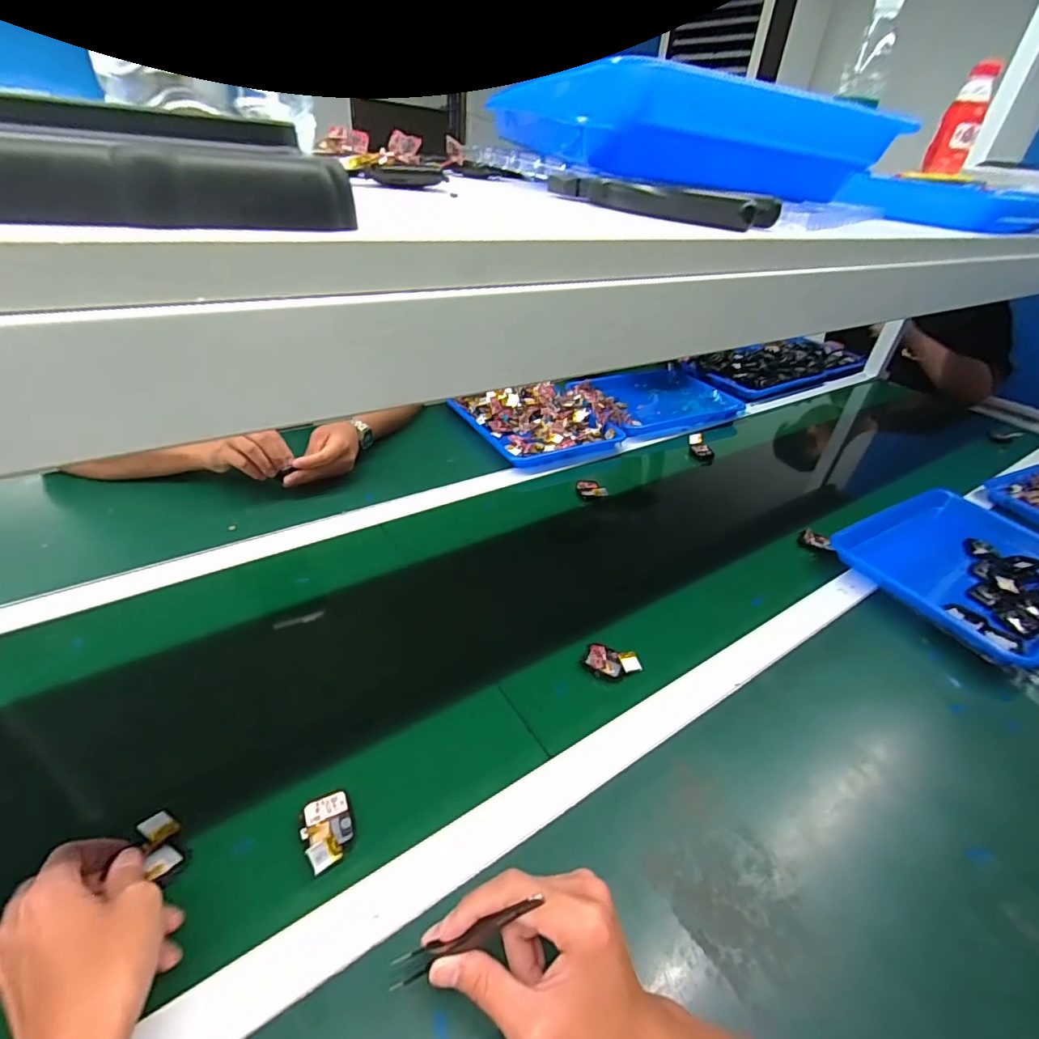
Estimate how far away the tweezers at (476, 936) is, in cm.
30.1
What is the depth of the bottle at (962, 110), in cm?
95.0
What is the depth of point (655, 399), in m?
1.117
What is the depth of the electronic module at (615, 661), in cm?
56.4
